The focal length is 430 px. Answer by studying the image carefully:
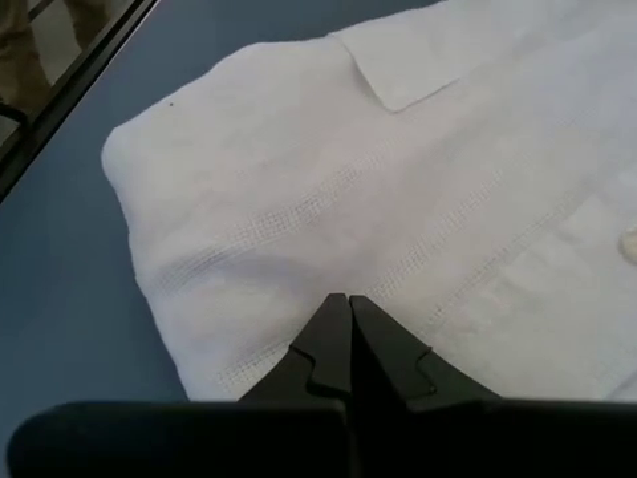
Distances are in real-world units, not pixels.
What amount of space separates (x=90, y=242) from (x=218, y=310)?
7.9 centimetres

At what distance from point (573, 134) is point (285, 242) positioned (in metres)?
0.113

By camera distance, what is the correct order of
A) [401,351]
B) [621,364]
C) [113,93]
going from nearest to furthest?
[401,351] < [621,364] < [113,93]

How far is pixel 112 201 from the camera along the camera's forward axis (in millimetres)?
179

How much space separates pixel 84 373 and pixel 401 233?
111mm

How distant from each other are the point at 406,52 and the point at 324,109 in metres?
0.047

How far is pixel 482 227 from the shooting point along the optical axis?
0.141 m

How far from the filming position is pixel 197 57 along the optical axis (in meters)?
0.247

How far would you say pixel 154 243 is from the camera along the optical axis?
133mm

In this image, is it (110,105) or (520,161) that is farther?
(110,105)

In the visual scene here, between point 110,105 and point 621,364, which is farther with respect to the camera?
point 110,105

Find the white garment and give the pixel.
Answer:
(340, 272)

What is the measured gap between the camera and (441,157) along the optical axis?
0.509ft

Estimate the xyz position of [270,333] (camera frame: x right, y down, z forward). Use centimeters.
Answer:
(-1.3, 2.6, 11.6)

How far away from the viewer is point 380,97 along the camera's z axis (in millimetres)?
170

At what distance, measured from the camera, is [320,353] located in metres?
0.072

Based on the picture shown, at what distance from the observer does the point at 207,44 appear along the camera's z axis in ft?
0.843

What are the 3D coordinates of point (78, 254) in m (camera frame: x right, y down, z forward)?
(-0.093, 0.006, 0.162)
